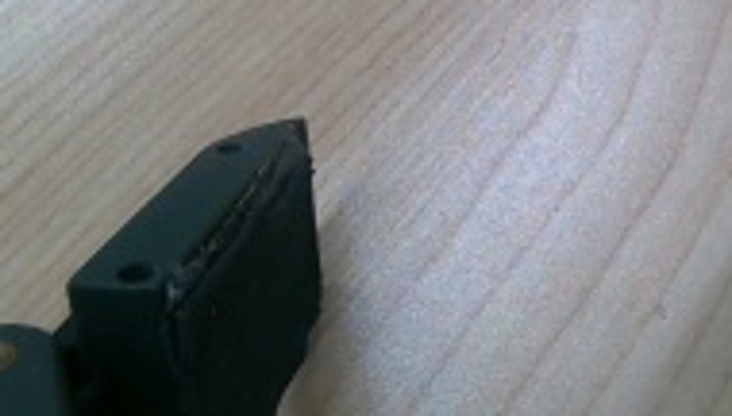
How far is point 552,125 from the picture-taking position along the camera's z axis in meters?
0.109

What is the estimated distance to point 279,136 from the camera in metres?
0.087

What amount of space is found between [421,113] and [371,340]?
0.031 metres

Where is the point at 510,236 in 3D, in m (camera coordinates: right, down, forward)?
(0.018, 0.004, 0.104)

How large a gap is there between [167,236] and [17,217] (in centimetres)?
5.4

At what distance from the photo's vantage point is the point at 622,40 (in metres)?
0.112

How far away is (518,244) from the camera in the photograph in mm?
103

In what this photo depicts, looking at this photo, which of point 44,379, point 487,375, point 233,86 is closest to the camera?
point 44,379

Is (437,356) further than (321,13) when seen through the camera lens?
No

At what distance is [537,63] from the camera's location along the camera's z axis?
0.372 ft

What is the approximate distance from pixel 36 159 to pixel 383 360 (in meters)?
0.055

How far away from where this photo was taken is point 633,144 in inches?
4.17

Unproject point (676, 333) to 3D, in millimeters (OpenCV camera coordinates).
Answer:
(37, 15, 96)

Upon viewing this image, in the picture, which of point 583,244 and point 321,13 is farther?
point 321,13

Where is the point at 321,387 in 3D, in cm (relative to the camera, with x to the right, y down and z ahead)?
(-0.5, 2.1, 10.1)

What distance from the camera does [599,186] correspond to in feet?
0.343

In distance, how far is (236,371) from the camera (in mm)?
74

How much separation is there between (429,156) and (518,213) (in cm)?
1.4

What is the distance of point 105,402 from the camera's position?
0.068 meters

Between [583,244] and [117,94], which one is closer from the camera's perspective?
[583,244]

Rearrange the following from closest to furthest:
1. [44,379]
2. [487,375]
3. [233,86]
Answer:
1. [44,379]
2. [487,375]
3. [233,86]
